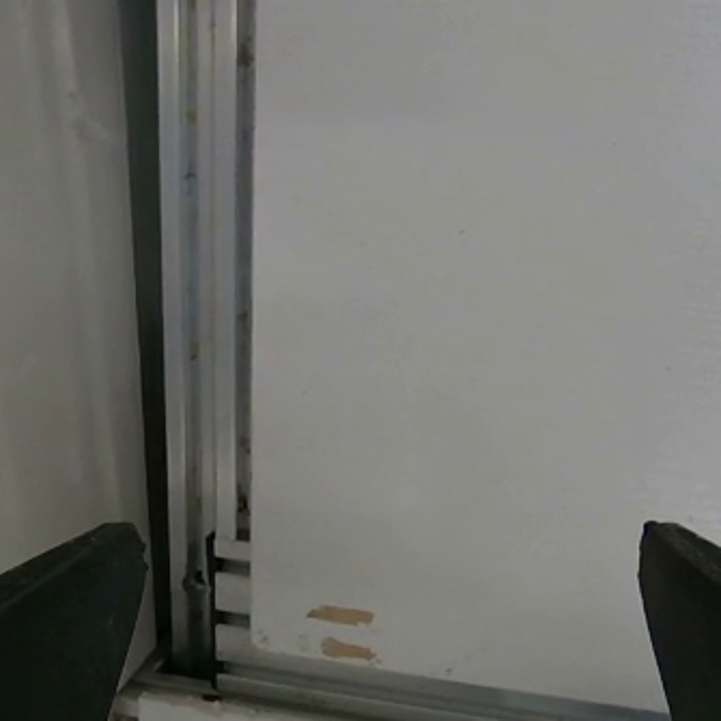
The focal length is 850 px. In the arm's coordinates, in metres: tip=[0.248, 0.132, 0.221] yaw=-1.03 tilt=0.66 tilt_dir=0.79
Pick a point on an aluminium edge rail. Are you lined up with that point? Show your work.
Aluminium edge rail: pixel (201, 351)
Going straight down, the gripper lands at: (500, 363)
Offset right in the picture ~ -0.143 m
Offset up in the picture ~ -0.001 m
Picture right, in the arm's axes = (cos(yaw), sin(yaw)) = (cos(-1.03), sin(-1.03)) = (0.515, -0.857)
Picture up, in the arm's axes = (-sin(yaw), cos(yaw)) = (0.857, 0.515)
Move = offset right * picture right + offset up * picture up = -0.143 * (0.515, -0.857) + (-0.001) * (0.857, 0.515) = (-0.075, 0.122) m
New position = tip + move = (0.248, 0.132) + (-0.075, 0.122) = (0.173, 0.254) m
Distance to move = sqrt((-0.075)**2 + 0.122**2) = 0.143 m
Lined up (within 0.02 m)? 0.143 >= 0.02, so no
